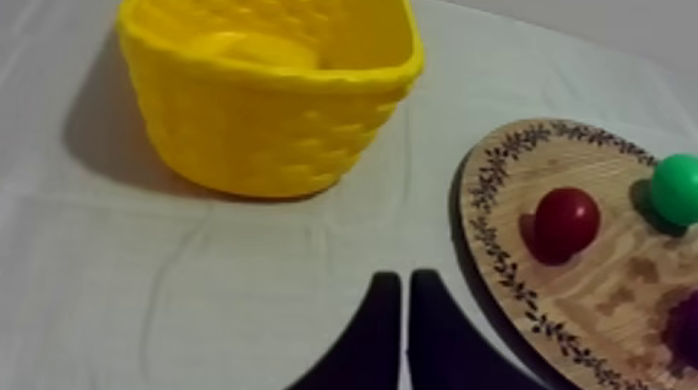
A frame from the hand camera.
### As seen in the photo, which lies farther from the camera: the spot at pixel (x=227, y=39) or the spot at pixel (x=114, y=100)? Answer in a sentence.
It's the spot at pixel (x=227, y=39).

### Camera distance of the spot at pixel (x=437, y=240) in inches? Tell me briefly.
15.6 inches, roughly.

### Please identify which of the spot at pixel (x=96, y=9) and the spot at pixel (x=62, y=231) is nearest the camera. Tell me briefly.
Looks like the spot at pixel (x=62, y=231).

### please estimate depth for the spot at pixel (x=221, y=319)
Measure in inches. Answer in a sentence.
The camera is 12.1 inches from the spot at pixel (x=221, y=319).

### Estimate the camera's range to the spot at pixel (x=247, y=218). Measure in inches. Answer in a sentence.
I'd estimate 14.5 inches.

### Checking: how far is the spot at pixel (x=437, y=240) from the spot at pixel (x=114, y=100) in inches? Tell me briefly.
Around 10.8 inches, point to point.

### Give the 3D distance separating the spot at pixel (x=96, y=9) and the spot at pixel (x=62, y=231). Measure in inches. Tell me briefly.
Around 11.1 inches, point to point.

